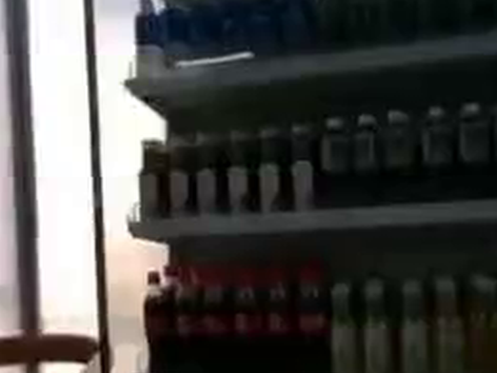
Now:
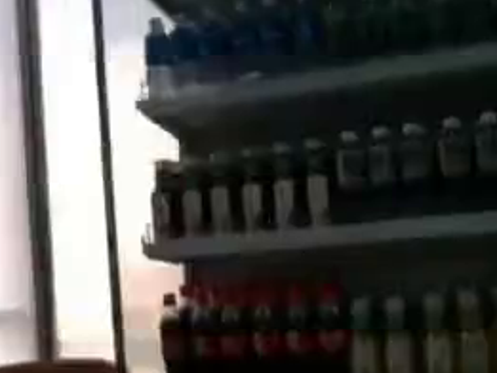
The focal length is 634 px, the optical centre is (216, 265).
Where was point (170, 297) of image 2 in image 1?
[154, 276]
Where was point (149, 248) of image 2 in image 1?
[134, 227]
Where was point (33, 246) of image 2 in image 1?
[18, 222]
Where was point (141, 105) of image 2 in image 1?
[130, 84]
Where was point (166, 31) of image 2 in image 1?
[156, 10]
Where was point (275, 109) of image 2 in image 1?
[263, 93]
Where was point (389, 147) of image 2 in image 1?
[374, 134]
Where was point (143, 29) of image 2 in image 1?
[133, 7]
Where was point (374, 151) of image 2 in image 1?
[359, 138]
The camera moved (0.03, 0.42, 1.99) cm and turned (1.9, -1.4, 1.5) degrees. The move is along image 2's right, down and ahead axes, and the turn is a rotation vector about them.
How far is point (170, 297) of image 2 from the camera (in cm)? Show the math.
In image 1: (154, 276)
Lens distortion: small
Corrected for the turn = (154, 276) rotated by (-1.9, 1.4, -1.5) degrees = (170, 298)
Shift in y = 298 - 297 = 1 px, too small to triangulate
Estimated depth ≈ 149.9 cm
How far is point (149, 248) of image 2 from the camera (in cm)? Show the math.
In image 1: (134, 227)
Lens distortion: small
Corrected for the turn = (134, 227) rotated by (-1.9, 1.4, -1.5) degrees = (149, 250)
Shift in y = 250 - 248 = 2 px, too small to triangulate
Estimated depth ≈ 148.1 cm
